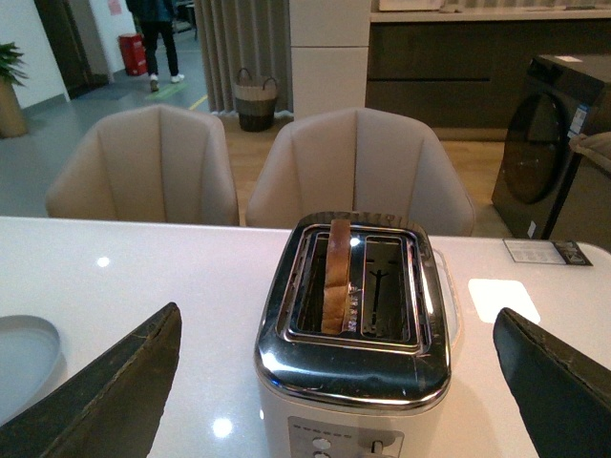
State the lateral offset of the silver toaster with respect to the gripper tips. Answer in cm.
Right: 3.3 cm

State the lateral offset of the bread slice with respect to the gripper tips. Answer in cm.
Right: 1.6 cm

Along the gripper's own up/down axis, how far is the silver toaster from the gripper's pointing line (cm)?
Down: 14.8 cm

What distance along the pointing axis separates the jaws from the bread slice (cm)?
17.5 cm

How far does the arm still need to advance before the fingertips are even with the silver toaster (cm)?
14.2 cm

